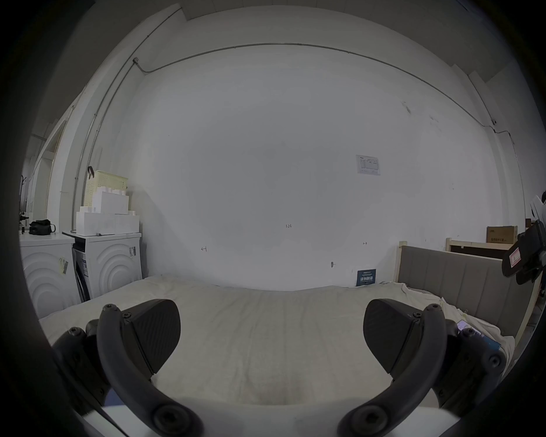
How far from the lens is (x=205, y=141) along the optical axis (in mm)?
1248

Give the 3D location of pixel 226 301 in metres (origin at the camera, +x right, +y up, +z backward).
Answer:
(-0.272, -0.487, -0.866)

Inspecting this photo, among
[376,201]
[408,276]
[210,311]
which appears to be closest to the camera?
[210,311]

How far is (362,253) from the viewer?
1.17 m

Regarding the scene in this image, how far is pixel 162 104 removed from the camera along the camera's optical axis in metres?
1.29

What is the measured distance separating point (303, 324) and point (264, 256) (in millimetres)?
613

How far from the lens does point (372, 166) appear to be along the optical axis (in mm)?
1187

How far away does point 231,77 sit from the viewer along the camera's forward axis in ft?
4.17

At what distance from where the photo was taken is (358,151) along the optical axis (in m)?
1.20

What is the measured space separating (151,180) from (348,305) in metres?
1.85

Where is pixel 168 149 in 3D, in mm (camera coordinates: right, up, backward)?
(-980, 649, -1262)

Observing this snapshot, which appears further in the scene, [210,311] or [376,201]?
[376,201]

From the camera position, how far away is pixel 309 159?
3.961 feet

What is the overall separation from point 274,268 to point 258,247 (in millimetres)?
194

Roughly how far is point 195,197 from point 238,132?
2.112 feet

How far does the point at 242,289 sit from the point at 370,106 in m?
1.99

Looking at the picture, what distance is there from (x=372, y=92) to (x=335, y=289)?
1.95 m

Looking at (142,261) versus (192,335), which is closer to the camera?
(192,335)

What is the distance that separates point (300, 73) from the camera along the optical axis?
4.086 ft

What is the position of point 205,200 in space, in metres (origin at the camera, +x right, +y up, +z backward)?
(-0.533, 0.144, -1.225)

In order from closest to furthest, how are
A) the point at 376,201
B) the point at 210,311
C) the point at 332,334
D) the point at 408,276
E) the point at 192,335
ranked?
1. the point at 192,335
2. the point at 332,334
3. the point at 210,311
4. the point at 408,276
5. the point at 376,201

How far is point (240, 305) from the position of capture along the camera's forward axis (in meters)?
0.83

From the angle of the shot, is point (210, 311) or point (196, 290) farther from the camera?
point (196, 290)
